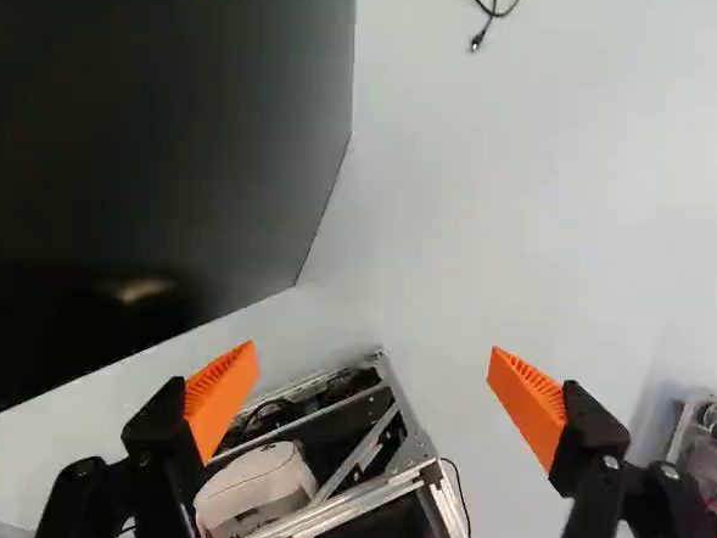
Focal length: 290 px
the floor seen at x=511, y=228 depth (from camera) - 0.886 m
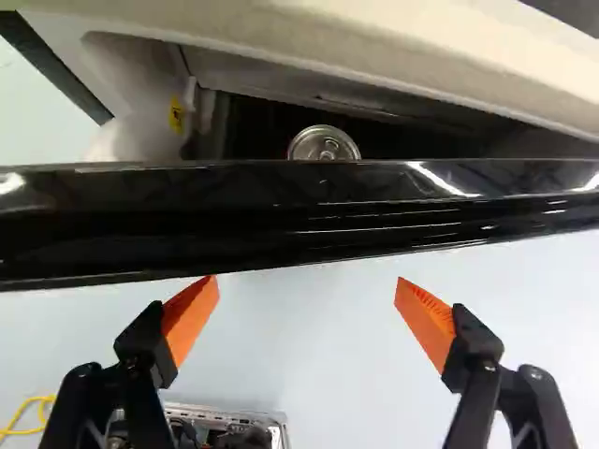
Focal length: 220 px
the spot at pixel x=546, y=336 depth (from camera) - 0.961 m
